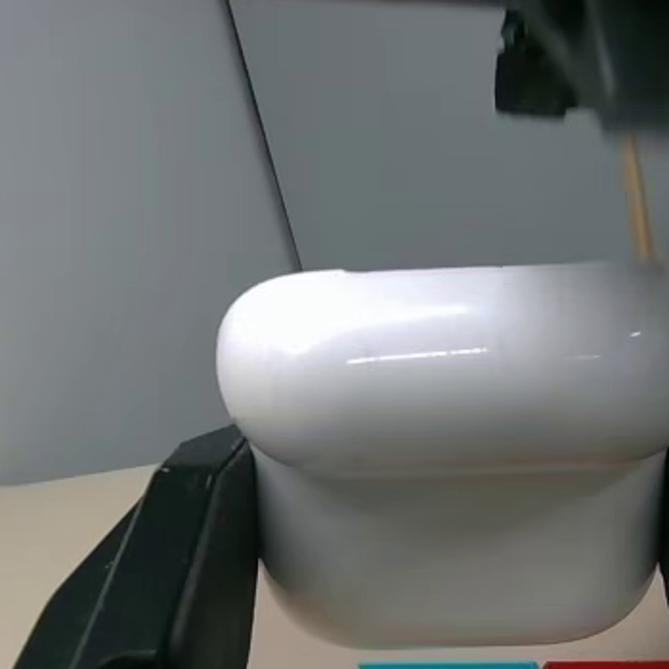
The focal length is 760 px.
The white case at 469,453 measures 45 millimetres across.
